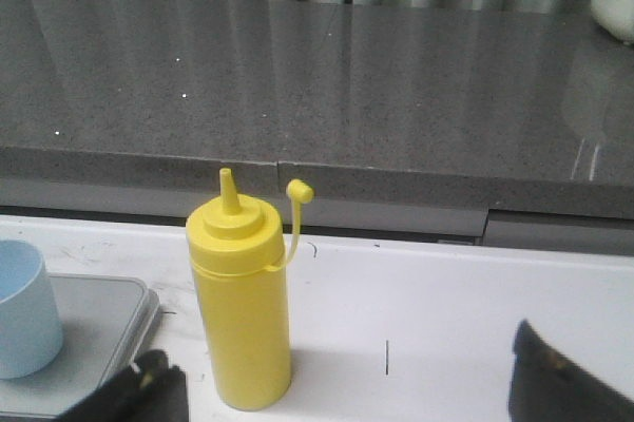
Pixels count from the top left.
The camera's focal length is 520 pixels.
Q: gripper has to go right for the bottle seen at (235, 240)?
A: No
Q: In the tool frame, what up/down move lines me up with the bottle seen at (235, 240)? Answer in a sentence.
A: The TCP, moving up or down in the gripper's own frame to center on the bottle seen at (235, 240), needs to go 39 mm down.
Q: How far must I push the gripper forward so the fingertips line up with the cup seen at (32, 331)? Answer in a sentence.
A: In the pointing direction, the distance still to close between the jaws and the cup seen at (32, 331) is 215 mm.
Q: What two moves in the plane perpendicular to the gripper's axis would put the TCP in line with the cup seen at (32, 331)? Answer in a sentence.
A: To center the cup seen at (32, 331) on the tool axis, the gripper moves 212 mm to the left and 113 mm down.
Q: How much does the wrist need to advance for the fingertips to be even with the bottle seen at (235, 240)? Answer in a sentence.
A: Depth-wise, along the approach, the bottle seen at (235, 240) lies in front of the fingers by 196 mm.
